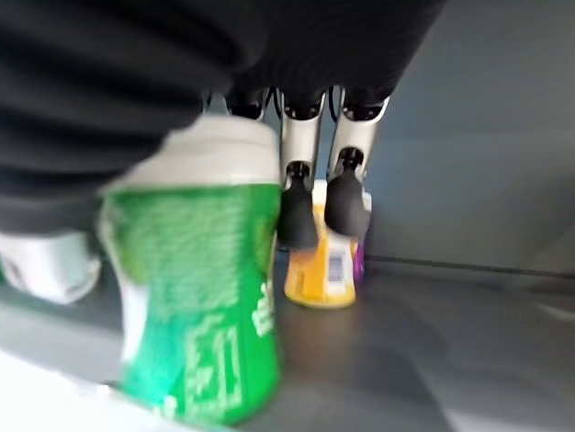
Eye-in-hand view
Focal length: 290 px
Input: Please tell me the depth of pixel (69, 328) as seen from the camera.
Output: 17.9 centimetres
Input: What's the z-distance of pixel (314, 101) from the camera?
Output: 10.9 centimetres
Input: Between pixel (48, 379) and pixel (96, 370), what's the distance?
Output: 2.6 centimetres
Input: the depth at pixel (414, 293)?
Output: 25.4 centimetres
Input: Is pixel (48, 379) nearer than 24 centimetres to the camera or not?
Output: yep
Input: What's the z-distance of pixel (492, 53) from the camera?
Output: 27.9 centimetres
